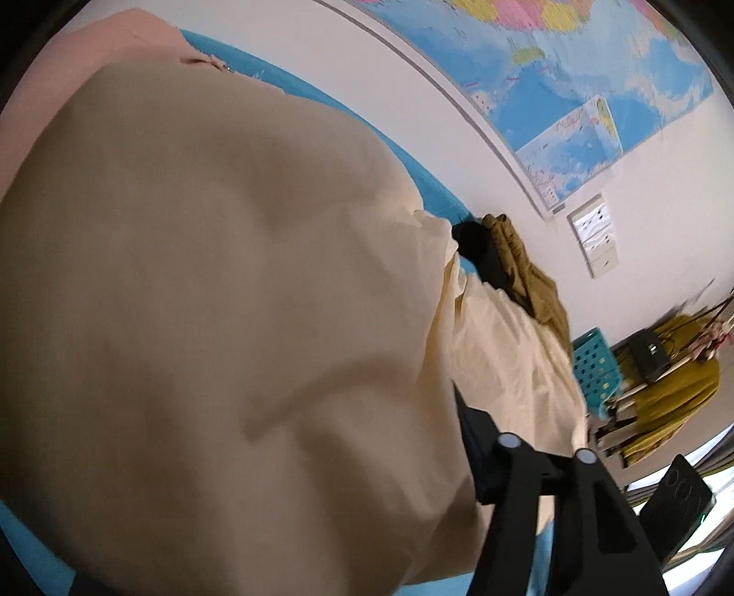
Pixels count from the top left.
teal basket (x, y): x=597, y=367
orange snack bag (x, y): No orange snack bag in view
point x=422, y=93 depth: 232 mm
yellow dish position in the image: No yellow dish visible
